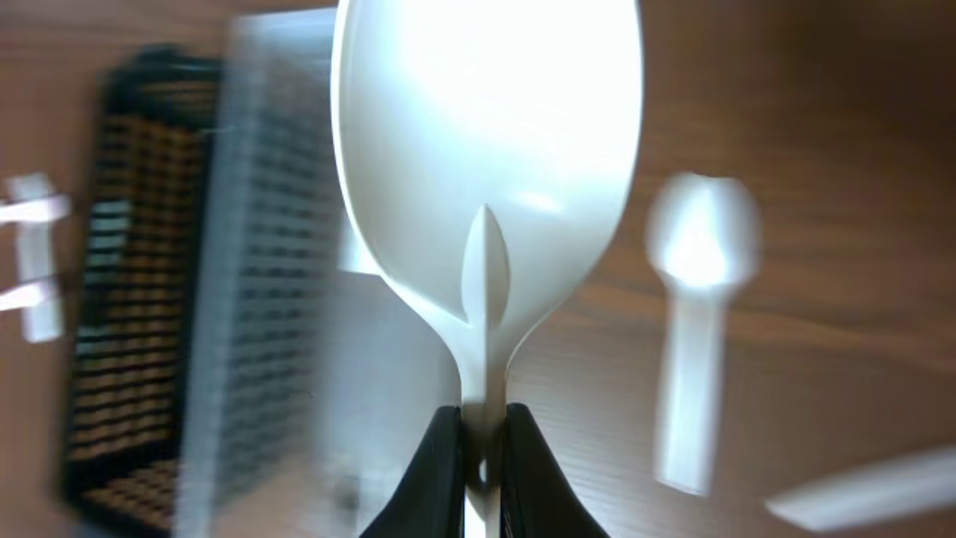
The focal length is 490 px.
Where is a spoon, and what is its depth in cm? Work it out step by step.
Location: (702, 229)
Edge pixels: (688, 492), (706, 178)
Size in pixels = √((706 - 688)² + (492 - 178)²) = 315 px
Real size ≈ 16.9 cm
Distance from the camera = focal length × real size / size in pixels = 490 × 16.9 / 315 = 26.3 cm
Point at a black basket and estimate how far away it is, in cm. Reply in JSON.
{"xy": [160, 96], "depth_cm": 31.9}
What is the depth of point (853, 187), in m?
0.237
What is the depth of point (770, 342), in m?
0.248
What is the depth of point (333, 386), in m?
0.337
